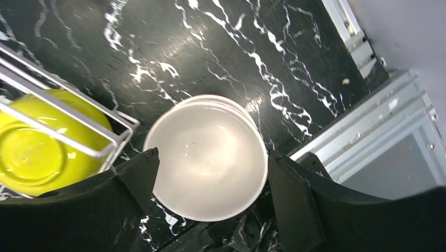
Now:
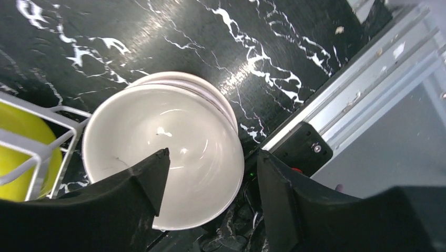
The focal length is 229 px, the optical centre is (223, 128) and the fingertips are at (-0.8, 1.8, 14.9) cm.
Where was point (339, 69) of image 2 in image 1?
[343, 112]
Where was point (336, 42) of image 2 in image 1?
[342, 90]
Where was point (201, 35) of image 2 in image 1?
[236, 71]
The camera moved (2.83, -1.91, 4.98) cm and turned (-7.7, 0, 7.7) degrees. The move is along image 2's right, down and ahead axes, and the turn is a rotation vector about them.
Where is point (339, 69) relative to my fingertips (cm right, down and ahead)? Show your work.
In image 1: (343, 112)
Lens distortion: small
Corrected for the turn = (343, 112) rotated by (7.7, 0, -7.7) degrees = (340, 64)
Disparity in y = 64 - 69 = -5 px, too small to triangulate
Depth by eye ≈ 27.8 cm
Right of the camera ≈ 14.2 cm
Down from the camera ≈ -7.3 cm
Offset = (right, down, depth) - fingertips = (14.2, -7.3, 27.8) - (-0.8, 1.8, 14.9) = (15.0, -9.1, 12.9) cm
Would the fingertips close on that exact spot? no
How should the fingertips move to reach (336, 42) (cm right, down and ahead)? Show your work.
In image 1: (342, 90)
Lens distortion: small
Corrected for the turn = (342, 90) rotated by (7.7, 0, -7.7) degrees = (338, 41)
Disparity in x = 338 - 336 = 2 px, too small to triangulate
Depth by eye ≈ 26.7 cm
Right of the camera ≈ 13.3 cm
Down from the camera ≈ -10.2 cm
Offset = (right, down, depth) - fingertips = (13.3, -10.2, 26.7) - (-0.8, 1.8, 14.9) = (14.1, -12.0, 11.8) cm
Would the fingertips close on that exact spot? no
